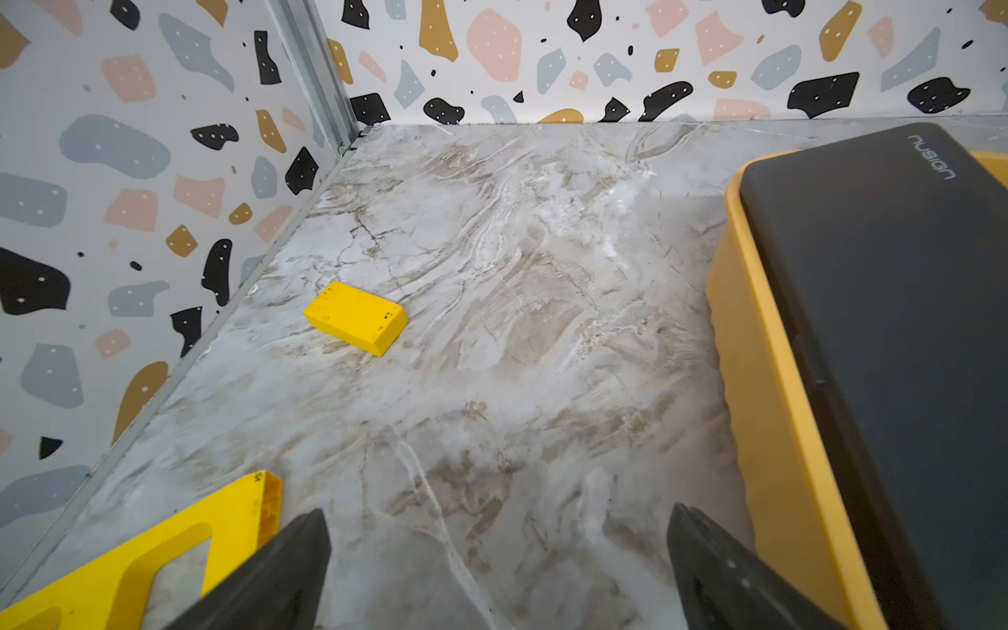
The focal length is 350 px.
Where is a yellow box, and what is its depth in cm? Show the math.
Position in the image: (365, 320)
Endpoints: (345, 341), (366, 293)
Apparent size = sqrt((366 - 345)^2 + (341 - 293)^2) = 52 px
Physical size: about 3.2 cm
Distance from the camera = focal length * physical size / apparent size = 350 * 3.2 / 52 = 21.5 cm
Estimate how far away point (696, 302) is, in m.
0.221
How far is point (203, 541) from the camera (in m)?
0.159
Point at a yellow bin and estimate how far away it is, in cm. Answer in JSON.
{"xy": [806, 543], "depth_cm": 10.1}
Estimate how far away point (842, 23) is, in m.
0.324
